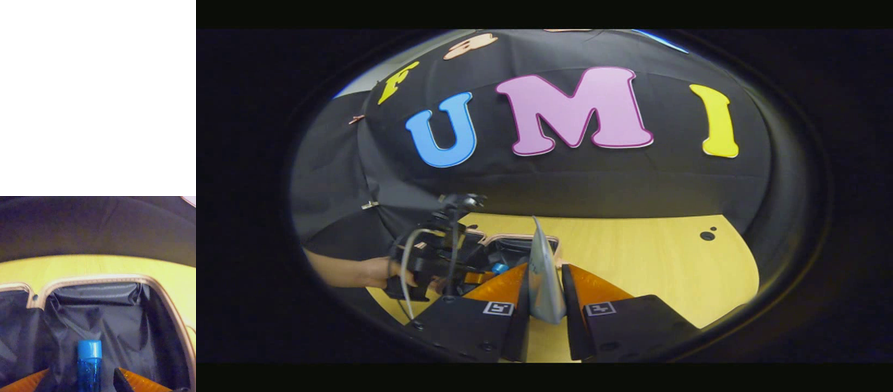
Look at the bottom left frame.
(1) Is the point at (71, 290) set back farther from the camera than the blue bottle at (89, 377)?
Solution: Yes
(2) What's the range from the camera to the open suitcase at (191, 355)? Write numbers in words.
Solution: Thirteen centimetres
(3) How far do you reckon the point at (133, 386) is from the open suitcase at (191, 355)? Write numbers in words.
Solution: Twelve centimetres
